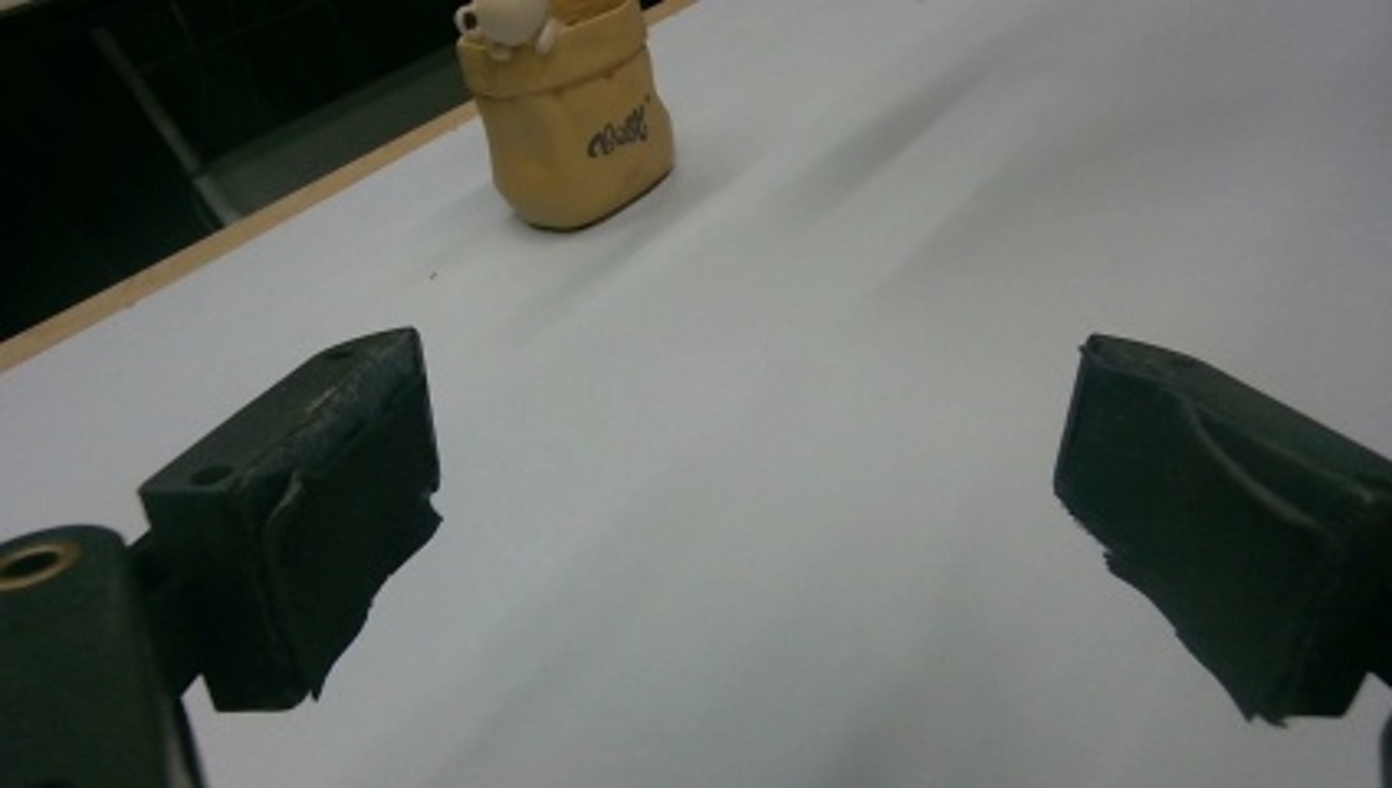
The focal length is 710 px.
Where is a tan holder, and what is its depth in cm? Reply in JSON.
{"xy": [576, 123], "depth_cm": 28.3}
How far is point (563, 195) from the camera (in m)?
0.298
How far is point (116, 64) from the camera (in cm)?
125.0
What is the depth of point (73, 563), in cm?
6.0
